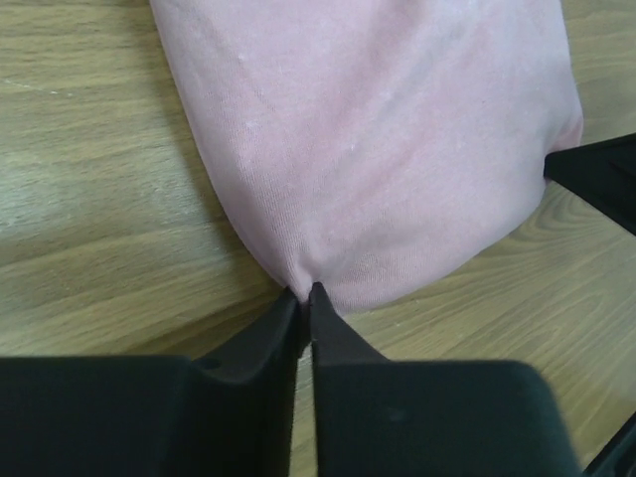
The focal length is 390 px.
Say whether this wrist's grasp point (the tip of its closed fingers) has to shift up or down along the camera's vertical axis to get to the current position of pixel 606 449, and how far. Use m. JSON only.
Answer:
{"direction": "down", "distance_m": 0.141}

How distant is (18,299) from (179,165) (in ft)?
0.198

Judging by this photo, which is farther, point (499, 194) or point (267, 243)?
point (499, 194)

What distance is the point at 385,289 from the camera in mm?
166

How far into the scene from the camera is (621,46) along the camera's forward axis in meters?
0.306

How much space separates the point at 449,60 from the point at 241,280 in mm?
146

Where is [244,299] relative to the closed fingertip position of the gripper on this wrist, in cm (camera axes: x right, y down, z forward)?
(-2.1, 0.2, -0.6)

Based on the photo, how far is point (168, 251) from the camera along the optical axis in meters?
0.129

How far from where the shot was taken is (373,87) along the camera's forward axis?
6.42 inches

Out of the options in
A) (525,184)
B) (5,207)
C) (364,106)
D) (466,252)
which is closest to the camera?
(5,207)

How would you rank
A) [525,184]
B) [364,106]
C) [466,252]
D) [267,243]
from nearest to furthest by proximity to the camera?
[267,243]
[364,106]
[466,252]
[525,184]

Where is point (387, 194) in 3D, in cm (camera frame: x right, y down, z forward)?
(2.9, -2.1, 16.8)

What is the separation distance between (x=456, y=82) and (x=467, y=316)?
121 mm

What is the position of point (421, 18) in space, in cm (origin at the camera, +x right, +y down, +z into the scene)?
(4.6, -10.2, 17.5)

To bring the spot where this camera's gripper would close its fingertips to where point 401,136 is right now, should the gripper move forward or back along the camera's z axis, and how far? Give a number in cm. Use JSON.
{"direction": "forward", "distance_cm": 2.4}

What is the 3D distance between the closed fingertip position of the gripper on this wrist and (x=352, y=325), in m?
0.032

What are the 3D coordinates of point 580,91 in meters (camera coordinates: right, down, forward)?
(0.185, -0.107, 0.273)

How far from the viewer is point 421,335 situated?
190 millimetres

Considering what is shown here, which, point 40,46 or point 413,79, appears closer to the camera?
point 40,46

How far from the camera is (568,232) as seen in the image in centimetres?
26.5

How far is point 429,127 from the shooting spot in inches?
7.21

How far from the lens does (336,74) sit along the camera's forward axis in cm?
15.5

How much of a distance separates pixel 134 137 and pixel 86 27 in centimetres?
3.4

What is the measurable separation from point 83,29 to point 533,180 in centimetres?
22.9

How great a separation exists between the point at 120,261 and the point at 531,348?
0.236 metres

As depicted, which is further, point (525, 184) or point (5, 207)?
point (525, 184)

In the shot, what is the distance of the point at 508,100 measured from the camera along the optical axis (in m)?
0.215
